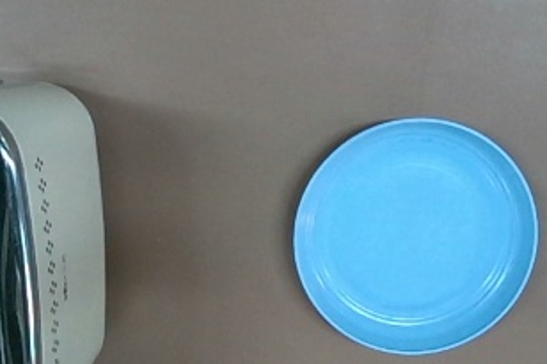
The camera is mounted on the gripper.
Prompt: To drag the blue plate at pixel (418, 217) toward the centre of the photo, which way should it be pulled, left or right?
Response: Left

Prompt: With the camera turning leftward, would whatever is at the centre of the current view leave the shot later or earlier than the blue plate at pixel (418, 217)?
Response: Later

